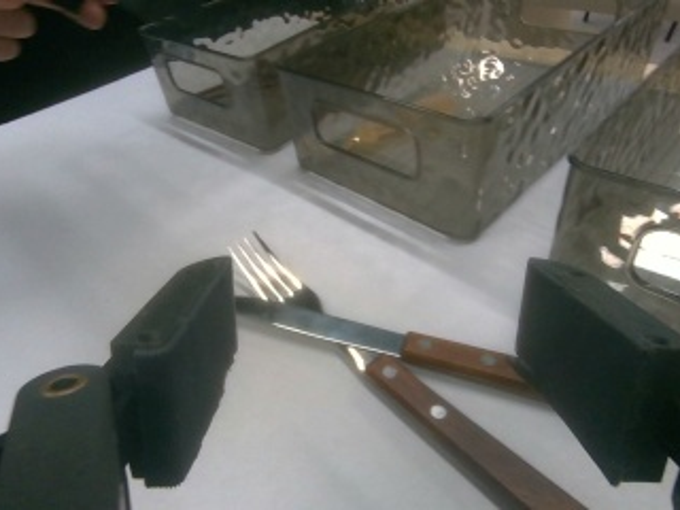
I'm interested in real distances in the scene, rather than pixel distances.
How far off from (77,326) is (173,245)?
73 mm

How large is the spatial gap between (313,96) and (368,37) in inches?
3.89

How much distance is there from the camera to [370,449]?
0.18 metres

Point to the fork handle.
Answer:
[438,415]

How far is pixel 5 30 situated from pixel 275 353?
0.25m

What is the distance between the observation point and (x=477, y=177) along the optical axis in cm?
23.5

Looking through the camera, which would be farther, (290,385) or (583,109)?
(583,109)

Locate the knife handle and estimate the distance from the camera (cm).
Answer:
(464, 360), 19.7 cm

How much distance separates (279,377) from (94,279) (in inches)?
5.67

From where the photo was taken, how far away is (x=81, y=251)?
0.989 ft

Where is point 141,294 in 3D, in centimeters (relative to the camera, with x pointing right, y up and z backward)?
(-11.5, -2.3, -26.5)

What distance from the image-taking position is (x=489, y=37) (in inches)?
17.69

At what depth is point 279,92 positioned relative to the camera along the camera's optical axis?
34.3cm

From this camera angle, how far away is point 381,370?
19.9 centimetres

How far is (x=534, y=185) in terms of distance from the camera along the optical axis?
0.973 feet

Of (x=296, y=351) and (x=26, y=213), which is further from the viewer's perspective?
(x=26, y=213)

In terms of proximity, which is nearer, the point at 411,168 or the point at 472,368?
the point at 472,368

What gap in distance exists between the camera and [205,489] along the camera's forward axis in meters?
0.18

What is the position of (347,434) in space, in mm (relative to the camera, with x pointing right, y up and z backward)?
(3, -74, -190)
